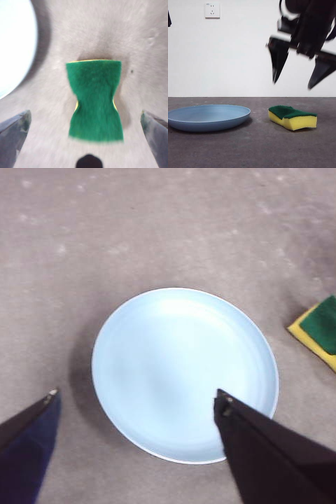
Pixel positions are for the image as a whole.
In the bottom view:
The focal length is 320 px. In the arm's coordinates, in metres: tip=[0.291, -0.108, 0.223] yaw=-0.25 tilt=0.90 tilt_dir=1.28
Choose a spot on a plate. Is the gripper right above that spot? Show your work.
Plate: pixel (185, 371)
Spot straight below the gripper: (125, 475)
Gap right in the picture ~ 0.067 m
Gap up in the picture ~ 0.110 m
Picture right, in the arm's axes = (cos(yaw), sin(yaw)) = (cos(-0.25), sin(-0.25)) = (0.969, -0.247)
Picture up, in the arm's axes = (-sin(yaw), cos(yaw)) = (0.247, 0.969)
Move = gap right * picture right + gap up * picture up = 0.067 * (0.969, -0.247) + 0.110 * (0.247, 0.969) = (0.092, 0.090) m
Target = tip + move = (0.291, -0.108) + (0.092, 0.090) = (0.383, -0.018) m
Length of the move = sqrt(0.092**2 + 0.090**2) = 0.129 m
Lined up (within 0.02 m)? 0.129 >= 0.02, so no
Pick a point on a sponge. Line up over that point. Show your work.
Sponge: pixel (328, 337)
Spot straight below the gripper: (125, 475)
Gap right in the picture ~ 0.235 m
Gap up in the picture ~ 0.147 m
Picture right, in the arm's axes = (cos(yaw), sin(yaw)) = (cos(-0.25), sin(-0.25)) = (0.969, -0.247)
Picture up, in the arm's axes = (-sin(yaw), cos(yaw)) = (0.247, 0.969)
Move = gap right * picture right + gap up * picture up = 0.235 * (0.969, -0.247) + 0.147 * (0.247, 0.969) = (0.264, 0.084) m
Target = tip + move = (0.291, -0.108) + (0.264, 0.084) = (0.555, -0.024) m
Length of the move = sqrt(0.264**2 + 0.084**2) = 0.277 m
Lined up to begin with (within 0.02 m)? 0.277 >= 0.02, so no
